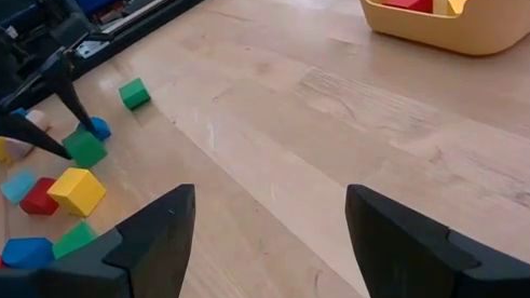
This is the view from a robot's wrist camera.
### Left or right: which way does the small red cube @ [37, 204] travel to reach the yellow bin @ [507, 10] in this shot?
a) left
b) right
b)

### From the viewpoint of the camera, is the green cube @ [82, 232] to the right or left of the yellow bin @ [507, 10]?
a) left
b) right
a)

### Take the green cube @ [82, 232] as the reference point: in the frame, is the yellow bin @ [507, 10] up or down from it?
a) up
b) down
a)

